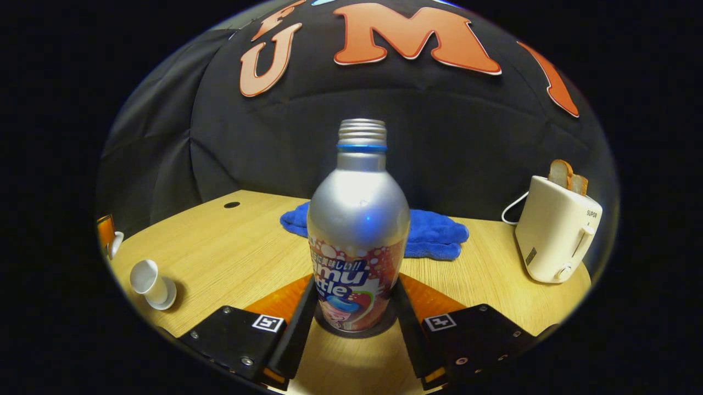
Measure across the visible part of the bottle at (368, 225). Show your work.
Real span ≈ 5.3 cm
Endpoints: (307, 225), (409, 225)
Span in pixels = 409 - 307 = 102 px
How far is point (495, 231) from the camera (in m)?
0.30
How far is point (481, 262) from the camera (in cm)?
21.1
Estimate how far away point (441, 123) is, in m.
0.28
